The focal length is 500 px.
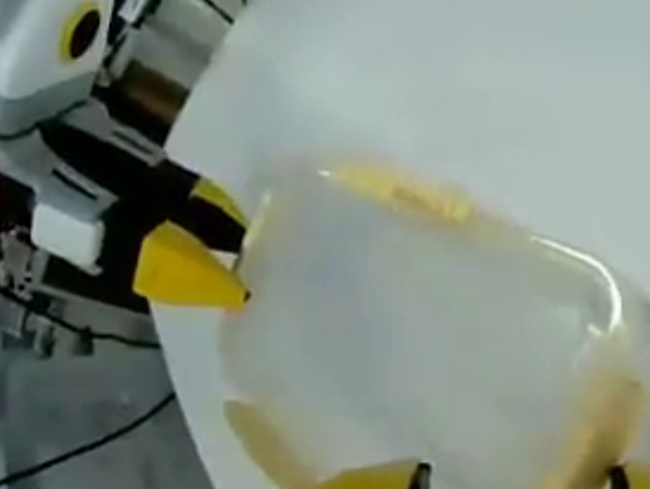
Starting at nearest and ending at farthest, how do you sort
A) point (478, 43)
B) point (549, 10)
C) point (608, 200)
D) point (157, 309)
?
point (608, 200) < point (549, 10) < point (478, 43) < point (157, 309)

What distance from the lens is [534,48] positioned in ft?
0.755

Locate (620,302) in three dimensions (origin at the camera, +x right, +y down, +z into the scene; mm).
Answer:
(103, 21, 155)

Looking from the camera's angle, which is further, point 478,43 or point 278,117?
point 278,117

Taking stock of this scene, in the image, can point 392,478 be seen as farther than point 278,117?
No

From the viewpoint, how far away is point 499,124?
23.3 cm

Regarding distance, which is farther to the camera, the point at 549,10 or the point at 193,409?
the point at 193,409

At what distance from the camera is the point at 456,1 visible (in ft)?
0.957

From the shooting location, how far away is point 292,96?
0.413m

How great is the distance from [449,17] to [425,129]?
8.5 centimetres

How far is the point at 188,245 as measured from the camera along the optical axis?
20.2 centimetres

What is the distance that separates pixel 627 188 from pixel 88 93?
0.887ft

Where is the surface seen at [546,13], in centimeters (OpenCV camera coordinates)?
(11.0, -12.7, 23.1)

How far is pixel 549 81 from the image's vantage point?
0.217 meters

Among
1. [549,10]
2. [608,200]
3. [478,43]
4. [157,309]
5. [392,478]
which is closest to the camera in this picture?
[392,478]

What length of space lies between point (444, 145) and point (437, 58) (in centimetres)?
6.8

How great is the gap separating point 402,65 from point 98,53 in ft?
0.624

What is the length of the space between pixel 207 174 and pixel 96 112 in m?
0.263

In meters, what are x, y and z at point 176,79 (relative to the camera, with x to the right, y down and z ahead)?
(-0.689, -0.686, 2.058)

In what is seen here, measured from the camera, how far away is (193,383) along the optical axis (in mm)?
410

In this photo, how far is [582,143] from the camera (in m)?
0.193

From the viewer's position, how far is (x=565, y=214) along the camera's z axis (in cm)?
19.1

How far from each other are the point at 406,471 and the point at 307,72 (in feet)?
1.184
